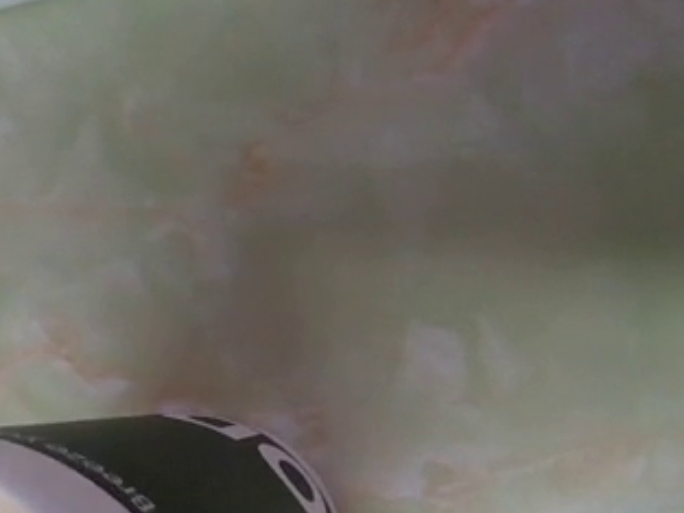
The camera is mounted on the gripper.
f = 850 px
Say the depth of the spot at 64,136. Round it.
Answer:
roughly 20 centimeters
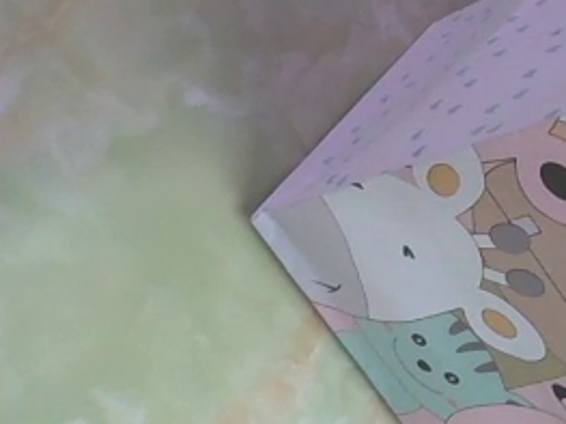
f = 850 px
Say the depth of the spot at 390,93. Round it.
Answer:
roughly 24 centimeters
